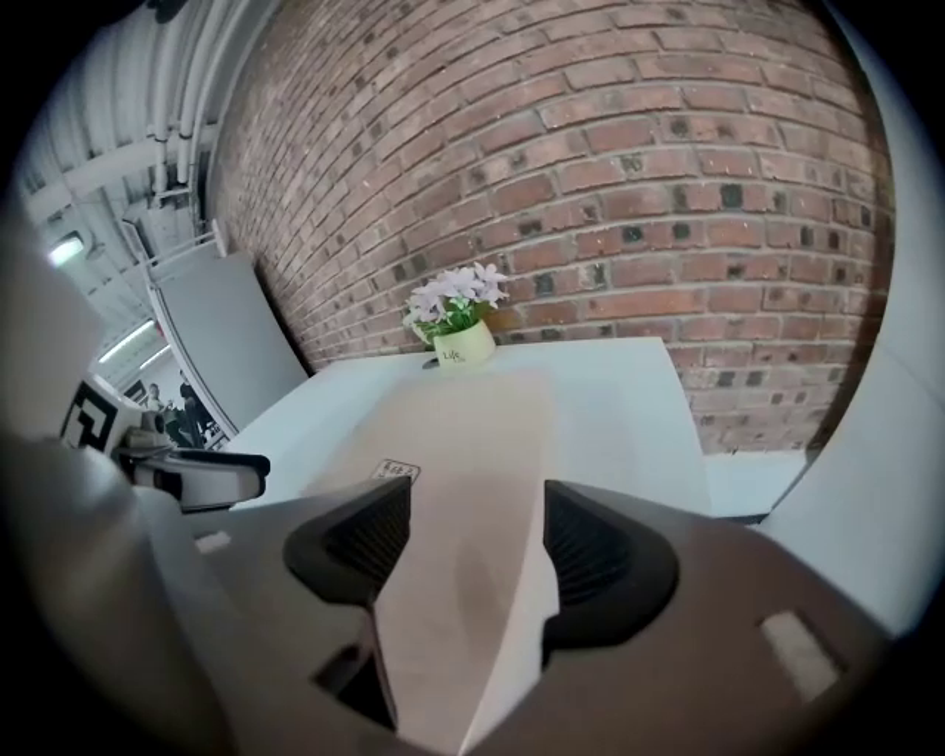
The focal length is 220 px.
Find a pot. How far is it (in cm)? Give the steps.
Location: (462, 346)
Edges: (438, 357), (492, 337)
Size in the image = sqrt((492 - 438)^2 + (357 - 337)^2) = 58 px
Real size: about 11.7 cm
Distance from the camera = focal length * real size / size in the image = 220 * 11.7 / 58 = 44.4 cm
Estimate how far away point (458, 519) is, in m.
0.189
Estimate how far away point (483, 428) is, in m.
0.289
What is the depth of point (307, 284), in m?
0.750
